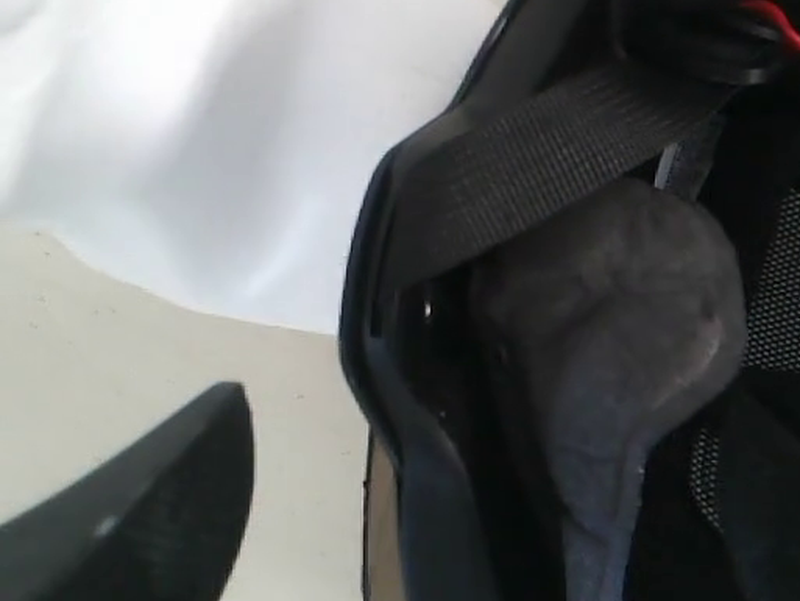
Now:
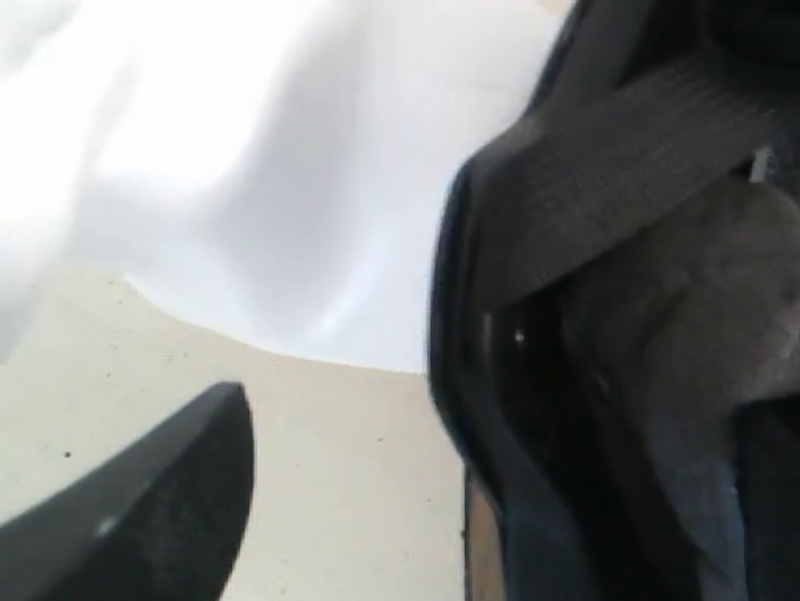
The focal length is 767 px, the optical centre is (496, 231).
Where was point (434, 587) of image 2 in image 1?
[344, 532]
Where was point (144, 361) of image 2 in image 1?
[70, 313]
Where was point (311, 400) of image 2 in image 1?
[234, 357]
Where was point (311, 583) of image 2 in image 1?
hidden
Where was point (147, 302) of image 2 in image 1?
[75, 256]
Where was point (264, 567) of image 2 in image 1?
hidden
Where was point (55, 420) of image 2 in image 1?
out of view
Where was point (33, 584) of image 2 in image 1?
on the gripper
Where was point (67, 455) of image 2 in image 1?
out of view
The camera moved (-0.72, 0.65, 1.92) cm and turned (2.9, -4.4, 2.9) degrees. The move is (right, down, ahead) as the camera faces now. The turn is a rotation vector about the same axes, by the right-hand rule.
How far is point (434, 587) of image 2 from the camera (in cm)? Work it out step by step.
Match in image 1: (344, 532)
Lens distortion: small
With the camera's turn undone = (344, 532) rotated by (-2.9, 4.4, -2.9) degrees = (418, 580)
Shift in x = 418 - 434 = -16 px
Pixels from centre = 418 - 496 = -78 px
Depth = (focal length * move right - pixels from centre * move ahead) / shift = (767 * (-0.72) - (-78) * 1.92) / (-16) = (-552.24 - (-149.76)) / (-16) = -402.48 / (-16) = 25.2 cm
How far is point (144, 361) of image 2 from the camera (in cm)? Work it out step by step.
Match in image 1: (70, 313)
Lens distortion: small
With the camera's turn undone = (70, 313) rotated by (-2.9, 4.4, -2.9) degrees = (147, 368)
Shift in y = 368 - 361 = 7 px, too small to triangulate
Estimated depth: about 30.6 cm
